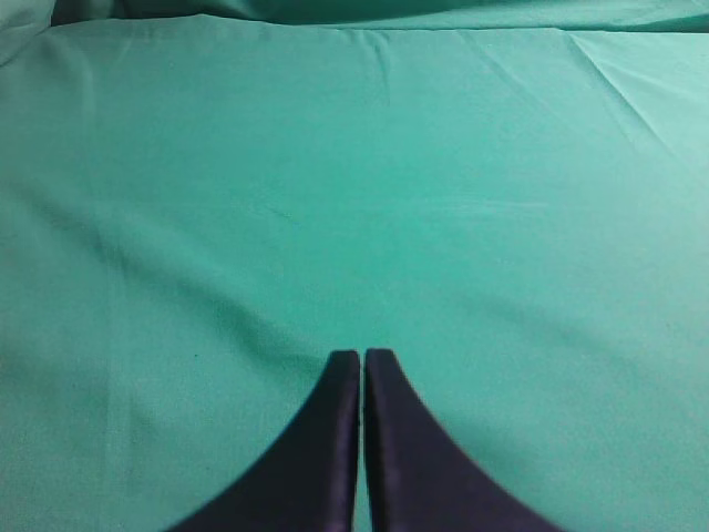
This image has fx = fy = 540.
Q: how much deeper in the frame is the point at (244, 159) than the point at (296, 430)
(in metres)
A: 0.298 m
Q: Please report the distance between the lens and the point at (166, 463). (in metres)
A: 0.244 m
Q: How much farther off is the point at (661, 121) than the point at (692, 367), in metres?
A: 0.161 m
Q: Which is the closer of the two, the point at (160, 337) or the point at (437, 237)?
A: the point at (160, 337)
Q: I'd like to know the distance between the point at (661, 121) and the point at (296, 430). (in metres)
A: 0.451 m
